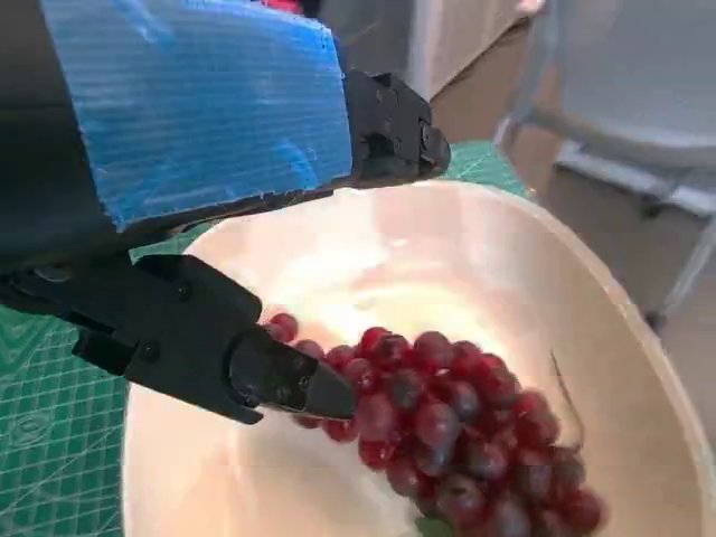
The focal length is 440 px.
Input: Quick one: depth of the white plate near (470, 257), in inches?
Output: 11.2 inches
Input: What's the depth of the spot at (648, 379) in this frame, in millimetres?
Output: 201 millimetres
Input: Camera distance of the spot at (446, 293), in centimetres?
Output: 28.8 centimetres
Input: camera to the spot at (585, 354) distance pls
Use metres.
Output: 0.231 metres
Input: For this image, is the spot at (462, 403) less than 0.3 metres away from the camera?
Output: yes
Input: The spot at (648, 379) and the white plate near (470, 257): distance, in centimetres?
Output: 11.9 centimetres
